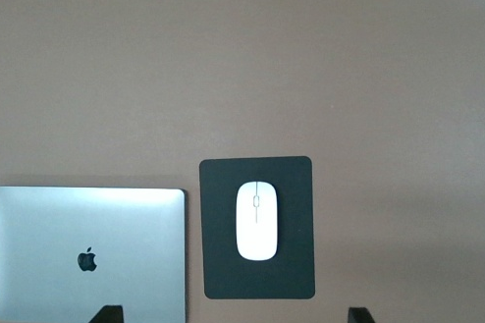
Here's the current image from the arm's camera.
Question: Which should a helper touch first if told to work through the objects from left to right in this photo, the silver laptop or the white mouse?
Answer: The silver laptop.

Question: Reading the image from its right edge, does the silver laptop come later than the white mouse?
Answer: Yes.

